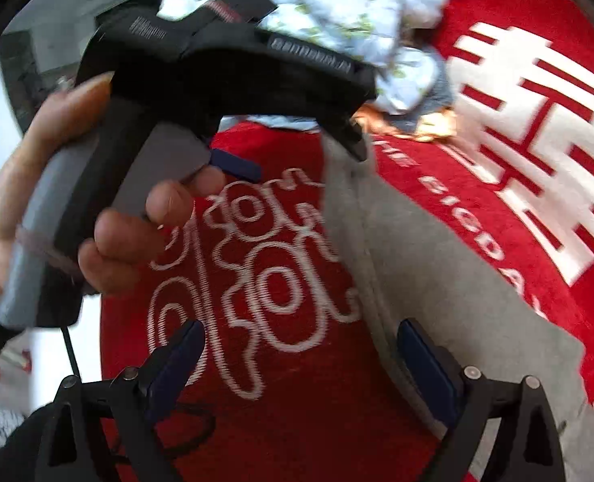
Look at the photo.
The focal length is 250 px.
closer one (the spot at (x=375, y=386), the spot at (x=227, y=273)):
The spot at (x=375, y=386)
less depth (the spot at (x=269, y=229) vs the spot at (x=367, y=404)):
The spot at (x=367, y=404)
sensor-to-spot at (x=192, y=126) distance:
9.1 centimeters
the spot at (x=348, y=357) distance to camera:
13.7 centimeters
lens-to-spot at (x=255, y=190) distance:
23.4 centimeters
